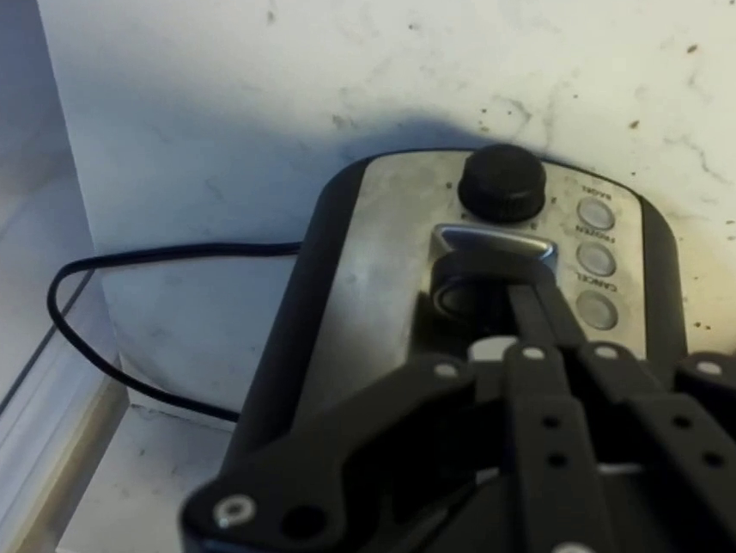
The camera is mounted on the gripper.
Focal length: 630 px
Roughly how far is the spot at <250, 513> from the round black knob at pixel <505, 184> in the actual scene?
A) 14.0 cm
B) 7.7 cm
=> A
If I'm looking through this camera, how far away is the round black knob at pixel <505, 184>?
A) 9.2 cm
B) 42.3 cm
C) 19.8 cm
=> C
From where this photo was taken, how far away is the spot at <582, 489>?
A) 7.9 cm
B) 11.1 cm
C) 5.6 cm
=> A
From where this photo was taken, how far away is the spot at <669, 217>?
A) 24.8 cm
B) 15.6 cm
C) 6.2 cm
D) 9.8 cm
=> A
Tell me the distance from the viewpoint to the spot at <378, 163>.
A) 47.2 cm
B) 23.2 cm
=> B
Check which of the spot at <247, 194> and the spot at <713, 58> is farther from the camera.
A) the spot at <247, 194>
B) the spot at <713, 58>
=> A
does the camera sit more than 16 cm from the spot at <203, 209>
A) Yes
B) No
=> A
